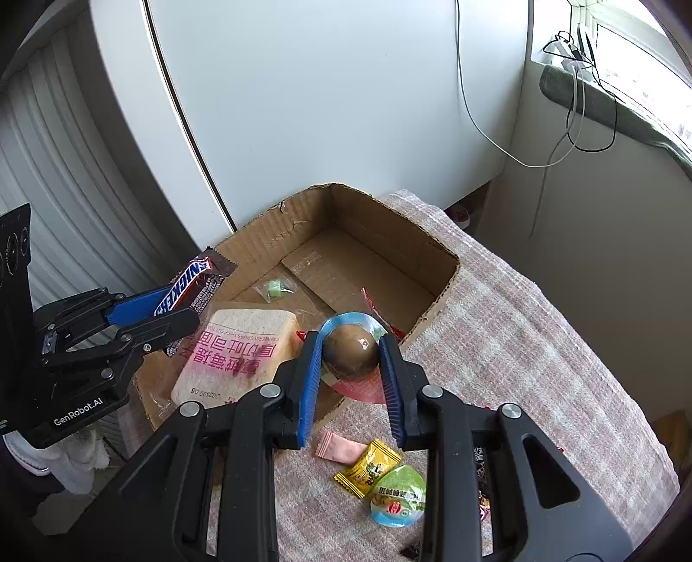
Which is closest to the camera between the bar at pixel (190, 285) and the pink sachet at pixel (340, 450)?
the bar
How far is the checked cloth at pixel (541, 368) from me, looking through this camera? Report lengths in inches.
7.2 inches
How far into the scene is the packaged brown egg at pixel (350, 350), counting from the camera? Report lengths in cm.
11.2 centimeters
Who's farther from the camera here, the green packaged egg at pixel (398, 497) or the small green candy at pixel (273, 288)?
the small green candy
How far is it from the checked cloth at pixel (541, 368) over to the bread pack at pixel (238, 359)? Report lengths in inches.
9.9 inches
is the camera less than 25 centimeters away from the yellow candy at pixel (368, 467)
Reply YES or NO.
YES
